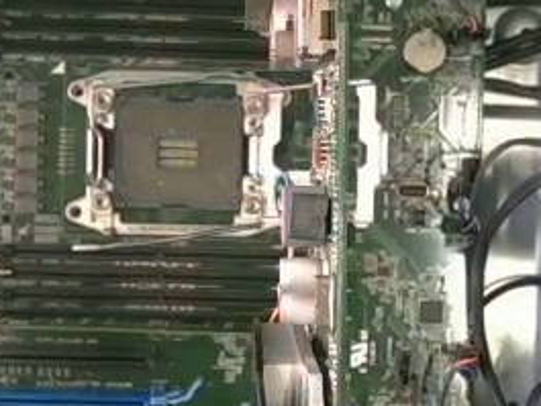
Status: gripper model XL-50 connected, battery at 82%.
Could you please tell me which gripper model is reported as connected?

XL-50

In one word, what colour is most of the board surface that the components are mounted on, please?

Green

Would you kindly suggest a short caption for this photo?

Inside a computer, seen from above

Give me the range from the camera to the point seen at <297, 394>. Give it in millimetres. No need to be exact.

140

What's the length of the vector from point <166, 366> to the point seen at <297, 394> in millimetres? No need to be exact.

245

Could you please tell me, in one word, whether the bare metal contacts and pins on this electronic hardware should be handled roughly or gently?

Gently

